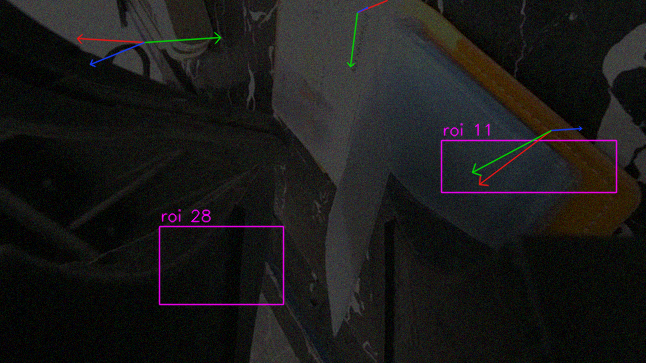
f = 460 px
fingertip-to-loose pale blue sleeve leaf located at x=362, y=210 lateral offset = Right: 1.6 centimetres.
